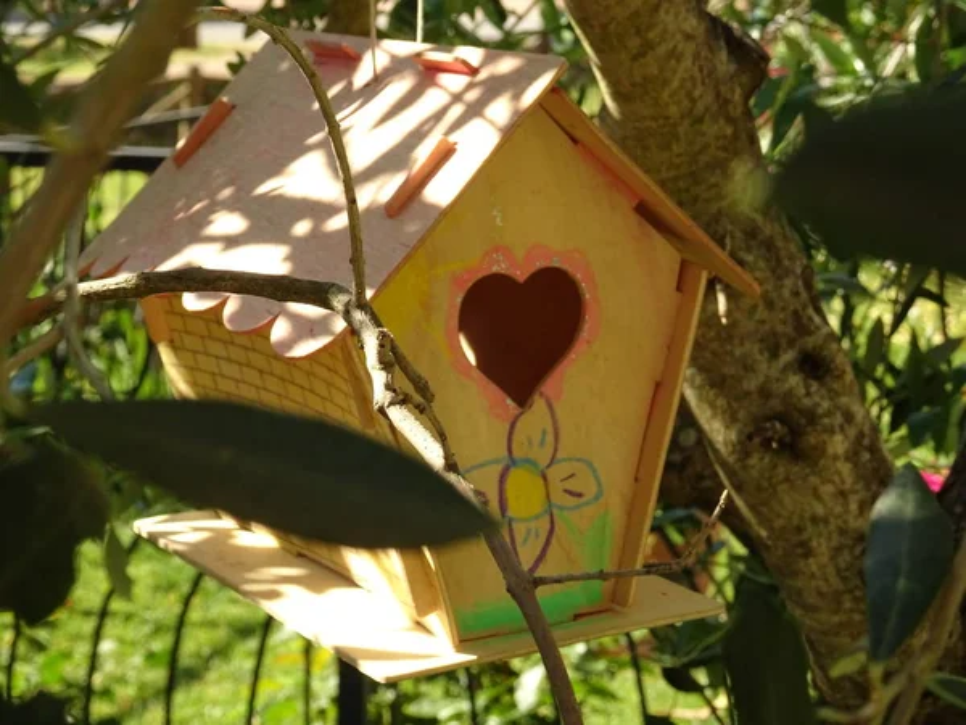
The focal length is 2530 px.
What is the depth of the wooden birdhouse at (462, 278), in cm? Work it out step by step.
Edges: (79, 270), (740, 270)
Actual span: about 18.8 cm
Apparent span = 740 - 79 = 661 px
Distance = focal length * actual span / apparent span = 2530 * 18.8 / 661 = 72.0 cm
